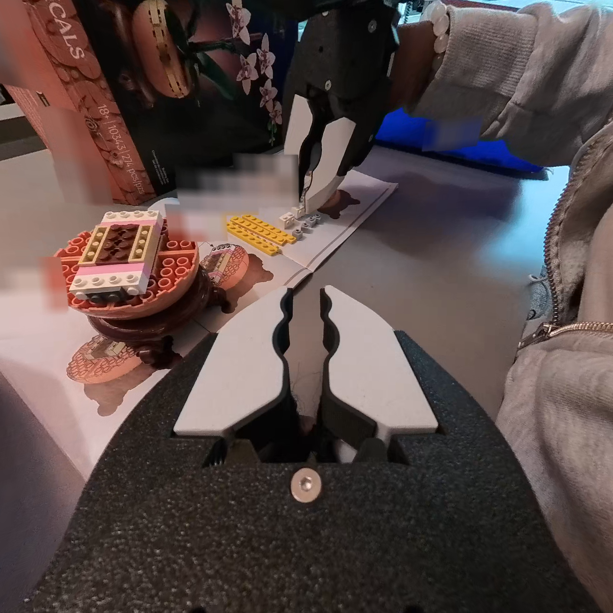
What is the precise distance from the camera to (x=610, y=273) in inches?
5.76

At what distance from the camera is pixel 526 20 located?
0.190 m

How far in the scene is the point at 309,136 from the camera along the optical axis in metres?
0.230

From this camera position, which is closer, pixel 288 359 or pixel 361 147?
pixel 288 359

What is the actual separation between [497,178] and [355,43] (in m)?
0.301

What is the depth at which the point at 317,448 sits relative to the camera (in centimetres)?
14.9

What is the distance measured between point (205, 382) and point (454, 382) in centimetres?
7.3

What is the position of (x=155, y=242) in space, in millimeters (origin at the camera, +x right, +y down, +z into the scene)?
(-92, -39, 157)

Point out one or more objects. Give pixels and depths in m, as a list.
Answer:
- brick model (126, 265): 0.139 m

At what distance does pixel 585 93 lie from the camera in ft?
0.647

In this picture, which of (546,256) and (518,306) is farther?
(518,306)

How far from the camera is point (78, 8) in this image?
0.177 meters

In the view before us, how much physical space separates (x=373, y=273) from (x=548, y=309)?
0.500 ft

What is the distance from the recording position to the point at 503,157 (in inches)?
13.91

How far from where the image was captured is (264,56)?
293 millimetres

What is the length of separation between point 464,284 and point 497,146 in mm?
252

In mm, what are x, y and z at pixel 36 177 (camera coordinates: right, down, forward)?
(-308, -147, 293)
